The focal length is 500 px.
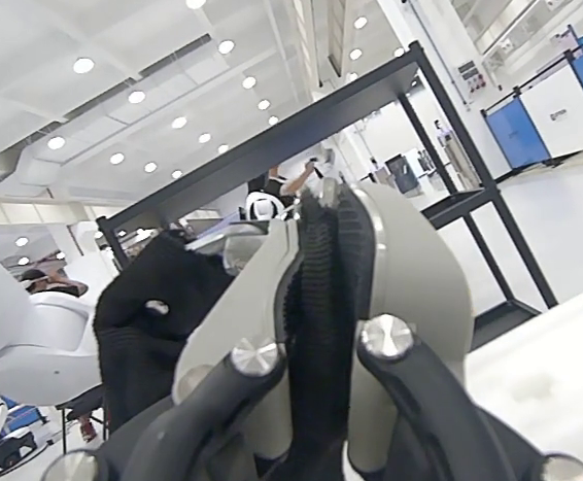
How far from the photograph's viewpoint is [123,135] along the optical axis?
221.37 inches

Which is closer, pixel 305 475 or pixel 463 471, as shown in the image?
pixel 463 471

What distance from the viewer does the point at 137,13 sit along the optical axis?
13.753 ft

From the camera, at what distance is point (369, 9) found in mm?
4779

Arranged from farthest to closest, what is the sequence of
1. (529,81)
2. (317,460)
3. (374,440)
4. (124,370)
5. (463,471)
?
(529,81) → (124,370) → (317,460) → (374,440) → (463,471)

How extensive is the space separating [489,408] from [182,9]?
15.417ft

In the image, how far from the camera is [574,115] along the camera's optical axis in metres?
4.20

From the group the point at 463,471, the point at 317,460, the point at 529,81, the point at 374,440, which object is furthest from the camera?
the point at 529,81

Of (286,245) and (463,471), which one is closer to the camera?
(463,471)

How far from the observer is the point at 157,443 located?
75 mm

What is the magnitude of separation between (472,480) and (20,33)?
14.778 ft

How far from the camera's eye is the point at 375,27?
16.200 feet

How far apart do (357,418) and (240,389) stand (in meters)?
0.02

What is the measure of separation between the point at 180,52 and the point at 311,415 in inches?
215.06

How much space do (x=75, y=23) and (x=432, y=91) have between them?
3843 millimetres

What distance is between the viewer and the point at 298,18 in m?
4.89

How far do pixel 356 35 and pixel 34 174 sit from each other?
369.0 centimetres

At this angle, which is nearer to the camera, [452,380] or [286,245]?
[452,380]

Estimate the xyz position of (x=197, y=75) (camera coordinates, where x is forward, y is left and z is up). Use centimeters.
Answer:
(534.6, 101.8, 173.2)

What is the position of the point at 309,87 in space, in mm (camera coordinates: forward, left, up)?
(5535, -187, 1698)

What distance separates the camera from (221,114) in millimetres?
5667

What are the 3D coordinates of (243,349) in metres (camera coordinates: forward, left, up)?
(0.087, 0.008, -0.019)

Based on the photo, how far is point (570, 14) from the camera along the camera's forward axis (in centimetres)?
474.3
